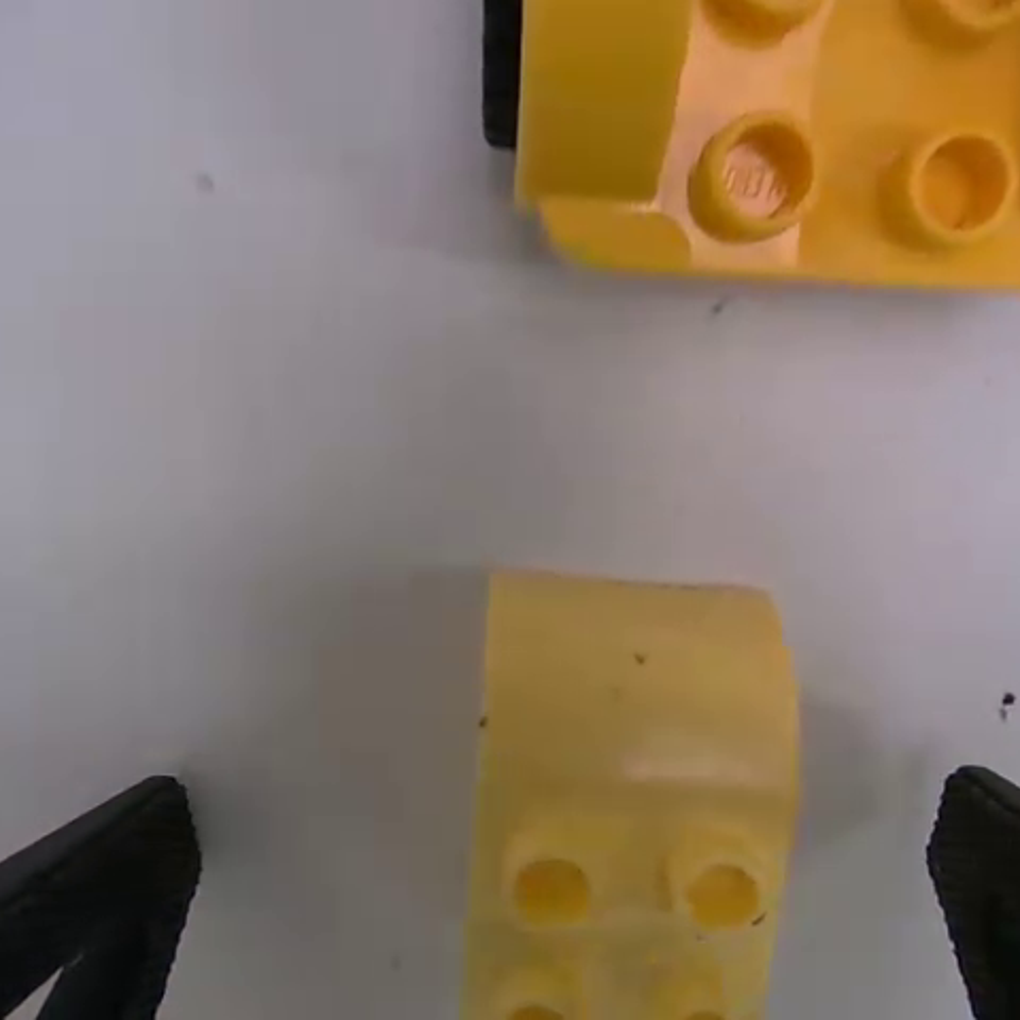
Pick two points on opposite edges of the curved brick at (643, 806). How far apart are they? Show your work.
Real size ≈ 3.0 cm
Edge pixels: (476, 794), (794, 817)
Size in the image = √((794 - 476)² + (817 - 794)²) = 319 px
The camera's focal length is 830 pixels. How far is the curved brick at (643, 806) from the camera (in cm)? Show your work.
Distance = focal length · real size / size in the image = 830 · 3.0 / 319 = 7.8 cm
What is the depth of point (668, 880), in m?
0.078
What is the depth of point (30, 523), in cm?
9.0
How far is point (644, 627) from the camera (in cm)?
8.5
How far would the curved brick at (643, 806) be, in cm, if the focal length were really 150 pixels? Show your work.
Distance = focal length · real size / size in the image = 150 · 3.0 / 319 = 1.4 cm
